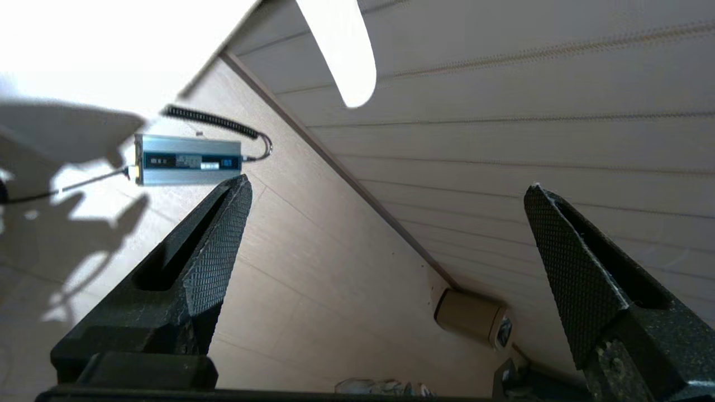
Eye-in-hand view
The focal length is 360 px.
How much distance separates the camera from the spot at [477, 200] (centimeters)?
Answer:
87.2
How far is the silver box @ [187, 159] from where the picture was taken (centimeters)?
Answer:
80.7
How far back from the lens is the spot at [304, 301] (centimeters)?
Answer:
110.8
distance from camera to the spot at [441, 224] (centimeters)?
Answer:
110.2
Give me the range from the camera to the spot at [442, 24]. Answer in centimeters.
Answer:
49.7
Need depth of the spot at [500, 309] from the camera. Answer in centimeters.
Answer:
147.9
